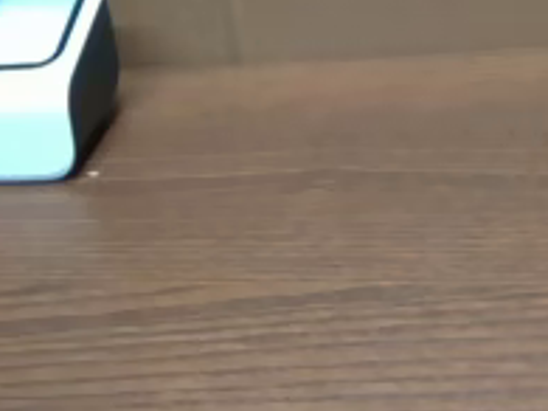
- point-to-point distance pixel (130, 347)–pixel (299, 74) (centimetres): 27.5
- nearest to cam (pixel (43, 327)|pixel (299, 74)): pixel (43, 327)
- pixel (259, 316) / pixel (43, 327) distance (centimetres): 9.9
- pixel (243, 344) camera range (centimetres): 39.5
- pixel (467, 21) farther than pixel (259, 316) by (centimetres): 19.2
